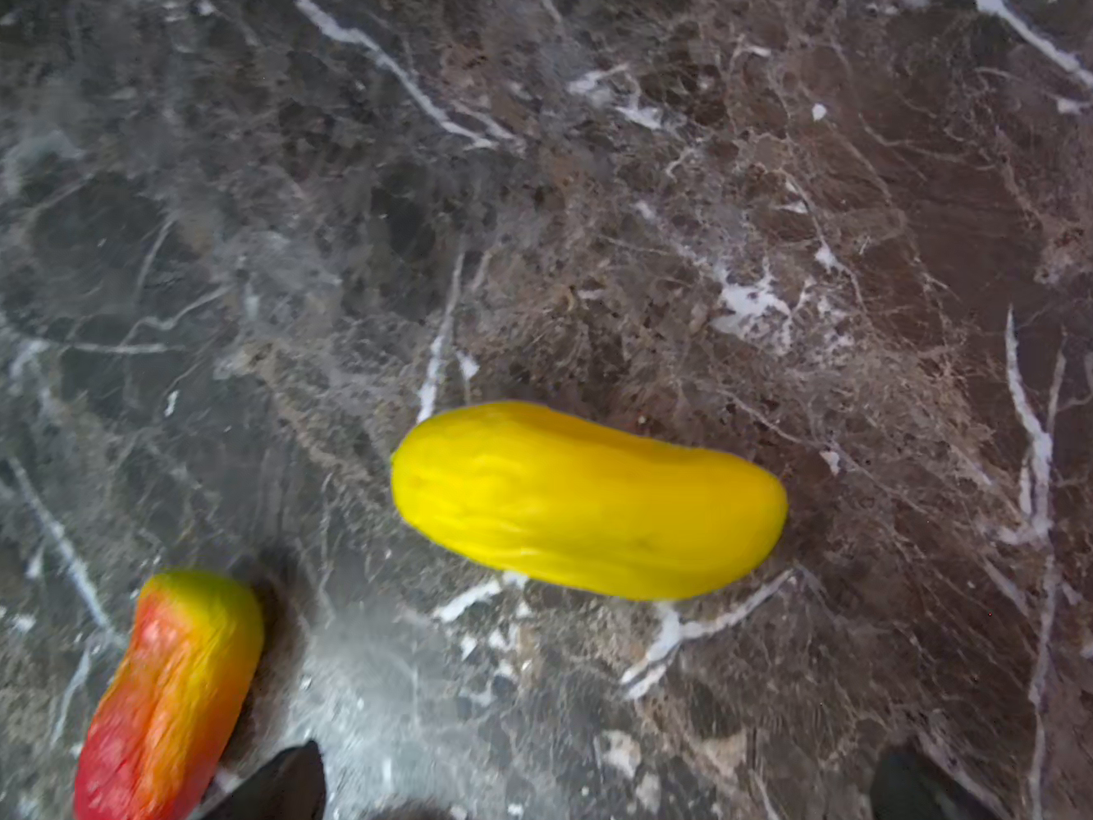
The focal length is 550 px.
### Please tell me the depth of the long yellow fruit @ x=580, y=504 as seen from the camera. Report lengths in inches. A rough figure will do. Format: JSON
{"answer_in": 6}

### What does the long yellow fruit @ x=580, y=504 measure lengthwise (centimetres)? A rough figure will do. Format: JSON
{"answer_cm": 12}

